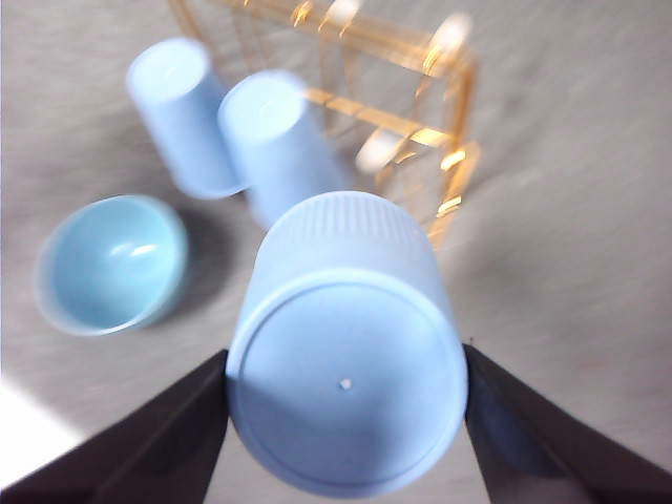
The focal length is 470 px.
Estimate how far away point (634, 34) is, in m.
0.481
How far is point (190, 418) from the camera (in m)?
0.094
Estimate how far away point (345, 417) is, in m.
0.109
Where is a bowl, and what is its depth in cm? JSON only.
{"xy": [110, 263], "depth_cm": 43.9}
